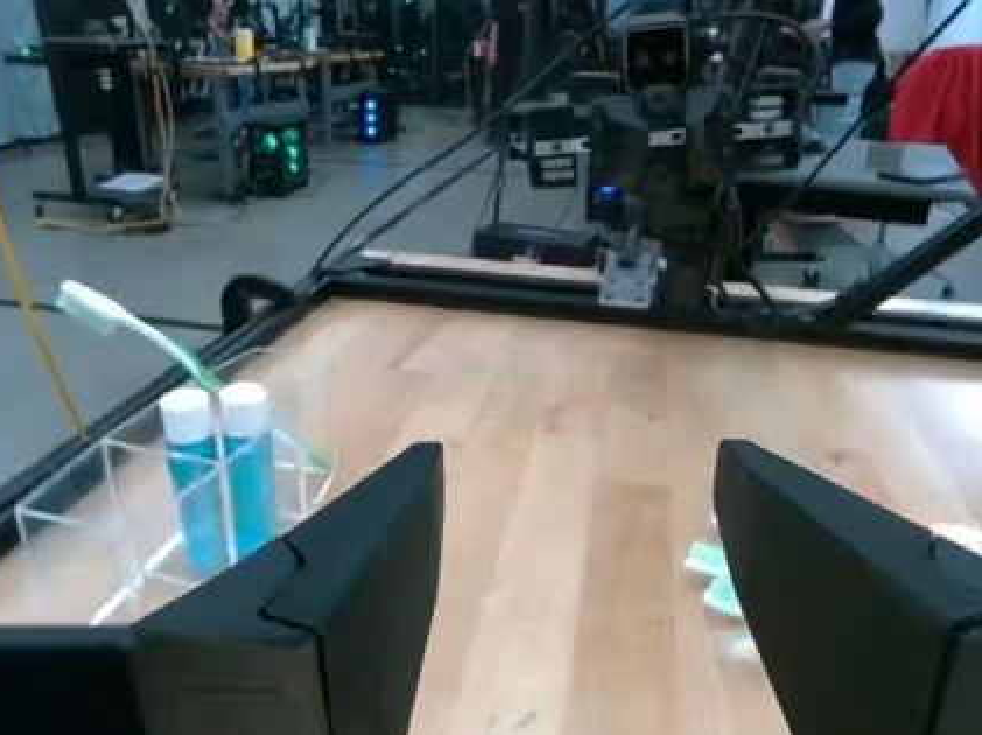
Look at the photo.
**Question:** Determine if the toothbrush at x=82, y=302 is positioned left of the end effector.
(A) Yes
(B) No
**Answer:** A

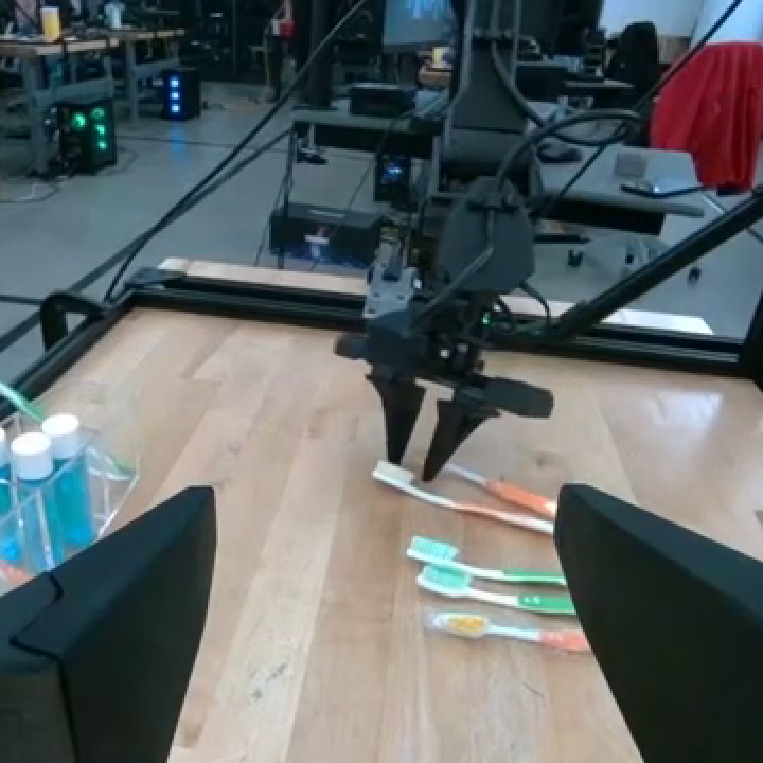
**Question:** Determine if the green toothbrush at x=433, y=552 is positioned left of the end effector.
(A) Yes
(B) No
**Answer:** B

